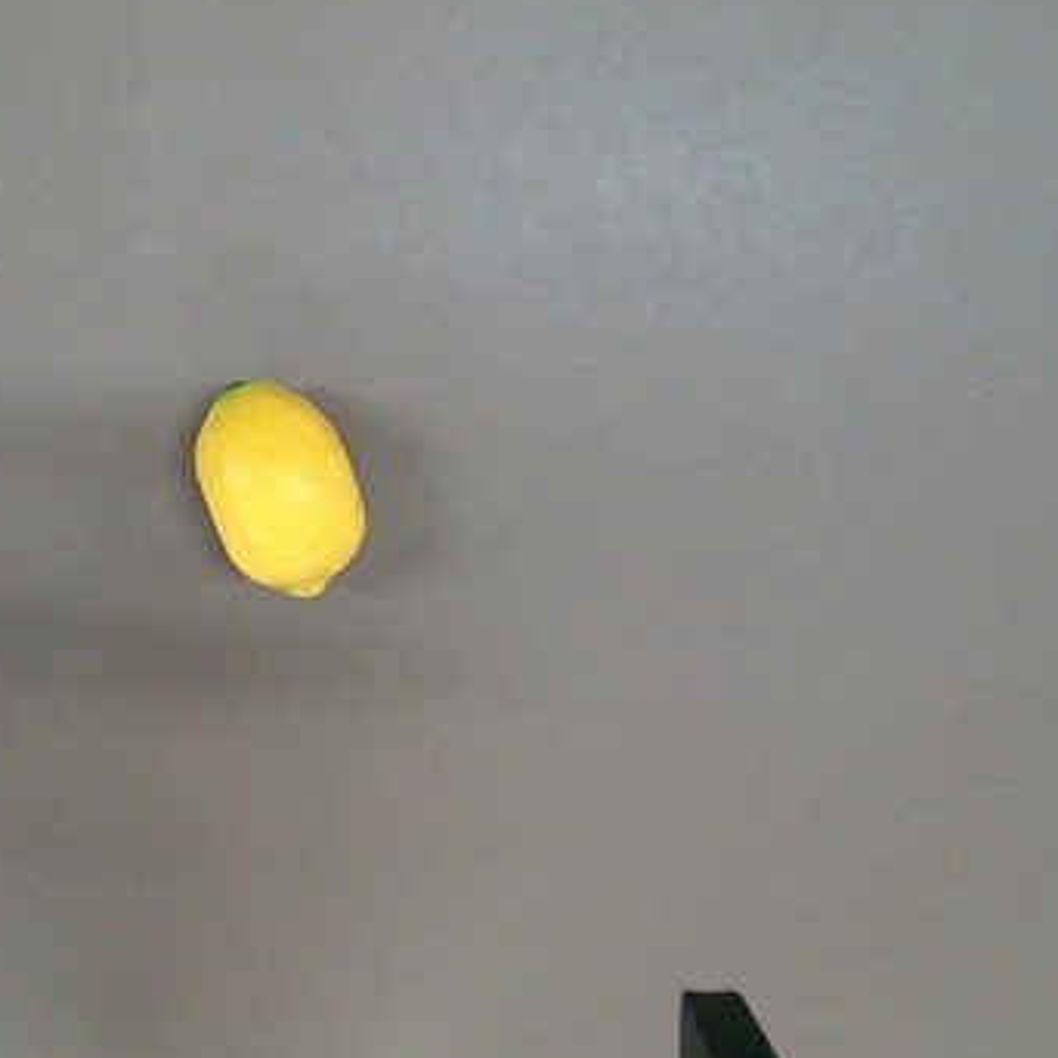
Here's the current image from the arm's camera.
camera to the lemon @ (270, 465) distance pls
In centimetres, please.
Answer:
47.3
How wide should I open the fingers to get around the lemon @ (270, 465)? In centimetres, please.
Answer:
6.0
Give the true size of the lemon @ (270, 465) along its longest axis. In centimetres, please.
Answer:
9.0
